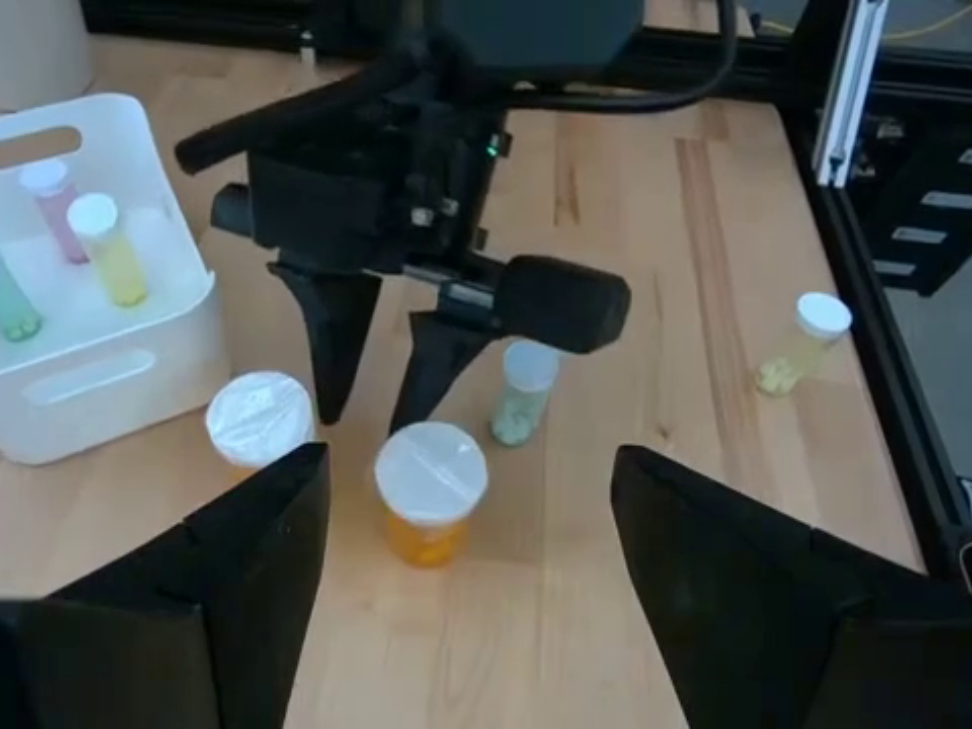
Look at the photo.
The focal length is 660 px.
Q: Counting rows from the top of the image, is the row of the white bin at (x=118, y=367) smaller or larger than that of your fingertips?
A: smaller
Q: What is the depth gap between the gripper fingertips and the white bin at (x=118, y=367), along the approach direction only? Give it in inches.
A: 7.5 inches
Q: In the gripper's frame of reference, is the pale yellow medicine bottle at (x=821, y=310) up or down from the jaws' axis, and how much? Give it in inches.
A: down: 1.2 inches
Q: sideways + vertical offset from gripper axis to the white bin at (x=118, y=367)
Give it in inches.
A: left: 5.8 inches; down: 1.8 inches
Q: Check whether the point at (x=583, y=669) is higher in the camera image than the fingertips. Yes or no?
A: no
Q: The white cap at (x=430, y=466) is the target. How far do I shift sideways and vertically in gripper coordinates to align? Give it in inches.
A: left: 0.1 inches; down: 2.9 inches
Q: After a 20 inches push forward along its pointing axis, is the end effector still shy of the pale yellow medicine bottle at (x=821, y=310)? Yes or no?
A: no
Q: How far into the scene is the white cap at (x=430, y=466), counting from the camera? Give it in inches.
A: 10.6 inches
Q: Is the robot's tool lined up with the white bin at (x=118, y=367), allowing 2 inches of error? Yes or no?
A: no
